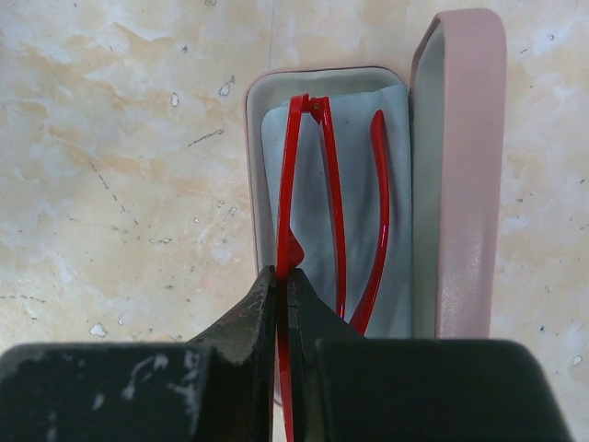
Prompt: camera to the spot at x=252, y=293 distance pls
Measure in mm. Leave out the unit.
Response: 110

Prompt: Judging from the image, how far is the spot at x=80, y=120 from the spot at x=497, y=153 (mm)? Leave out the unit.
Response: 177

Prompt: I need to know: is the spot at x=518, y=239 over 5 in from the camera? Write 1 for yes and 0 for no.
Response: 1

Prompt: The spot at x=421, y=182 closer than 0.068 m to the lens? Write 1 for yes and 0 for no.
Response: 0

